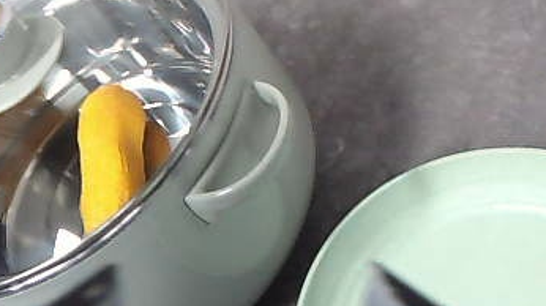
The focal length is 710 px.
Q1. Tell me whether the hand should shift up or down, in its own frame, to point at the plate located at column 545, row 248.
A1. down

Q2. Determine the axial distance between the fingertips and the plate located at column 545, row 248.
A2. 20.4 cm

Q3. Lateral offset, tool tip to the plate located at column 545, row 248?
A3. 15.3 cm to the right

